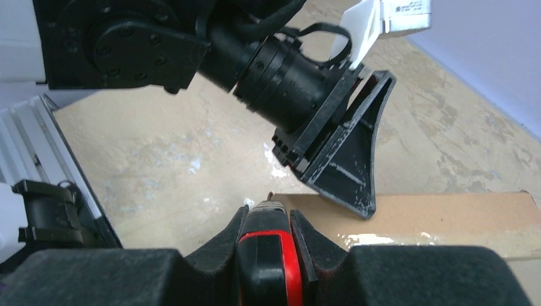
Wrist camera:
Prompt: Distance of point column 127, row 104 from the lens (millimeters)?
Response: I'd say 497 millimeters.

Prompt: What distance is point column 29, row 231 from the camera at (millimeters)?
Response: 242 millimeters from the camera.

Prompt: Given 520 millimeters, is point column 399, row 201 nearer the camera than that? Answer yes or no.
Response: yes

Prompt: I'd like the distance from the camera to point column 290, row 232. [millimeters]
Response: About 101 millimeters from the camera.

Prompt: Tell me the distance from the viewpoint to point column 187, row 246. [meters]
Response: Somewhere near 0.396 meters.

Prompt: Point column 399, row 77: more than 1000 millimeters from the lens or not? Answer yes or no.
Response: no

